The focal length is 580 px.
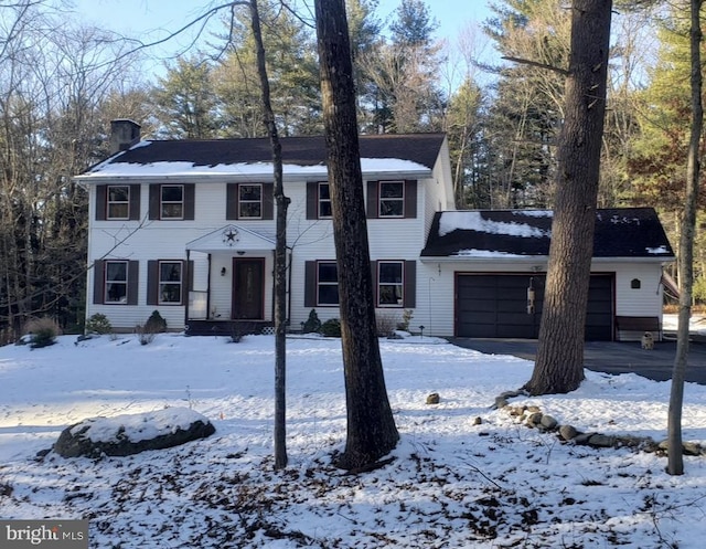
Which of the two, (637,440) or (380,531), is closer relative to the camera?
(380,531)

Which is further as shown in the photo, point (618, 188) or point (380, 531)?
point (618, 188)

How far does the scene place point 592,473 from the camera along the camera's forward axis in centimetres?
471

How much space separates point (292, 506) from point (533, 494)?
1914 millimetres

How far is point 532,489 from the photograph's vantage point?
4.55 m

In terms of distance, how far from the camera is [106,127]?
29.2 meters

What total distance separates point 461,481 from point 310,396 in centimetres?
388

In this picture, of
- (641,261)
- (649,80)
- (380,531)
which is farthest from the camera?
(649,80)

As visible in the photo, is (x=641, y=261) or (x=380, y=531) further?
(x=641, y=261)

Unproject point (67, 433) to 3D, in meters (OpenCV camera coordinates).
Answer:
(-3.27, 1.82, 6.64)

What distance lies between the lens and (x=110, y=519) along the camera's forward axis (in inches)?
189

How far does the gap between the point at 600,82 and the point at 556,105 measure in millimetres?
24413

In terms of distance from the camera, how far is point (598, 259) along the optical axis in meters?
16.3

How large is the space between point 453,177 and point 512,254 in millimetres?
15818

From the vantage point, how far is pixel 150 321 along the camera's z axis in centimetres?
1802

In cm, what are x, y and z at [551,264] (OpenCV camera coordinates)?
(239, -12, 697)

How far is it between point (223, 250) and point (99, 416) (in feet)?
33.1

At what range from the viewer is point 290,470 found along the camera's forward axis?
5461mm

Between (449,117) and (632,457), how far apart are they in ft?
90.6

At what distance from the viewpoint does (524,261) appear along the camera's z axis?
16875 mm

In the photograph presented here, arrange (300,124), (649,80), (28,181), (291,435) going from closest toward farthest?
(291,435) < (28,181) < (649,80) < (300,124)

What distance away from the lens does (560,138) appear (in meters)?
7.00

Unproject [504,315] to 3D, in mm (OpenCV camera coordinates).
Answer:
(4687, 1261, 17875)
